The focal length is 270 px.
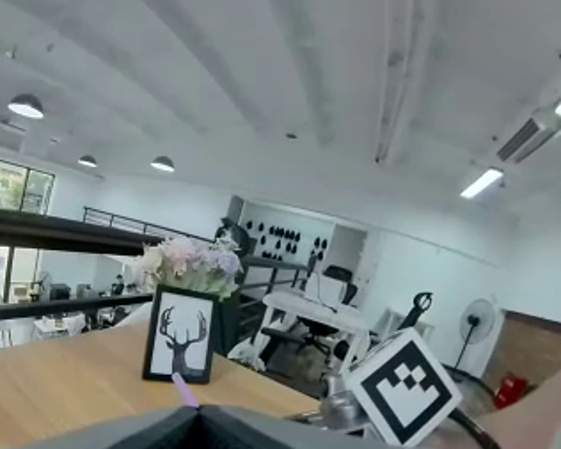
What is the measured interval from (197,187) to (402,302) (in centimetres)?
515.6

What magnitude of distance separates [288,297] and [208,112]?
4.701 m

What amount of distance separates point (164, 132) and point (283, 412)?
24.260 feet

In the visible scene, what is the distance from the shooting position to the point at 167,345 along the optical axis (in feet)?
1.578

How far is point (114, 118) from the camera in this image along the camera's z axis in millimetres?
5535

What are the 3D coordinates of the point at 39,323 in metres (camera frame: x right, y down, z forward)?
(-5.351, 2.108, 4.164)

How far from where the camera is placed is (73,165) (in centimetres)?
600.7

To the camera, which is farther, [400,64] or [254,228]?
[254,228]

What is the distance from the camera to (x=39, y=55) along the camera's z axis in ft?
10.571

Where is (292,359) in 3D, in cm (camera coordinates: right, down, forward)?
(19.8, 155.3, 294.3)

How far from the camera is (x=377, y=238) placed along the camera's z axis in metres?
5.635

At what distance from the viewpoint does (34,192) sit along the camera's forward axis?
17.294 feet

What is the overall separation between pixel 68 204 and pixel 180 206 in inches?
140.87

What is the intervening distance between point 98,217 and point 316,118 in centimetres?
607.0

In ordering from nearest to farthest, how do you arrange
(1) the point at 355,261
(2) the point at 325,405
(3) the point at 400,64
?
(2) the point at 325,405 < (3) the point at 400,64 < (1) the point at 355,261

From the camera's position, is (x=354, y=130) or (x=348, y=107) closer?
(x=348, y=107)

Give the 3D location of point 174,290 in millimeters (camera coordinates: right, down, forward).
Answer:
(-222, 138, 529)

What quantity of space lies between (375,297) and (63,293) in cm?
755.7

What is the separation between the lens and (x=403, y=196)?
5.552 meters

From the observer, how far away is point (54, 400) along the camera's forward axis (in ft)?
0.848

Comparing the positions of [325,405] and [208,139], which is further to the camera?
[208,139]

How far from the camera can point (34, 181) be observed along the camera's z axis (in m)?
5.246

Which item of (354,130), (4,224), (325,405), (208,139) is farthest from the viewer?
(208,139)
